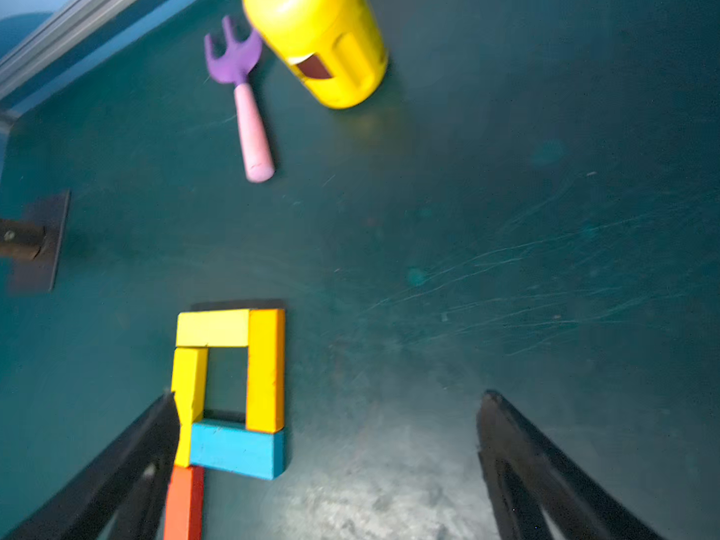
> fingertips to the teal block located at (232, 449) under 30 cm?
yes
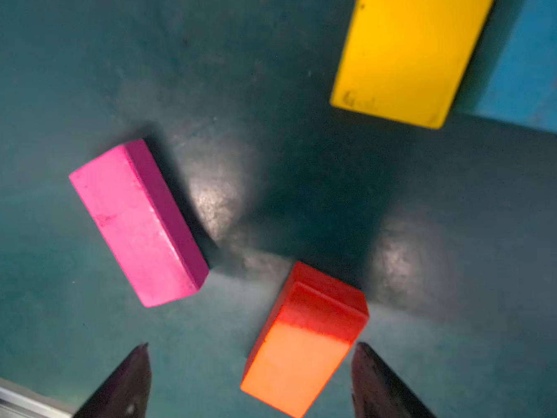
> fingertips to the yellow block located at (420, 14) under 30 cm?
yes
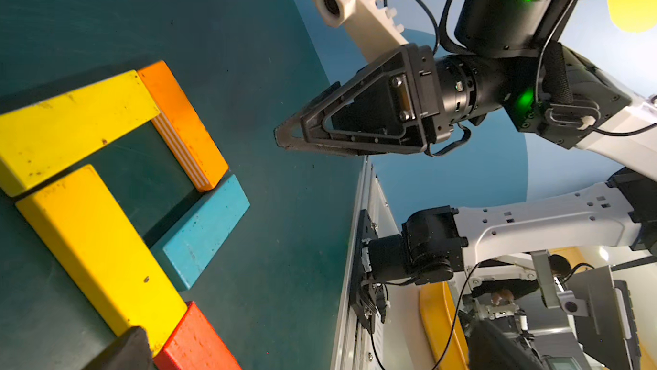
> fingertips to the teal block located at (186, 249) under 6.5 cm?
no
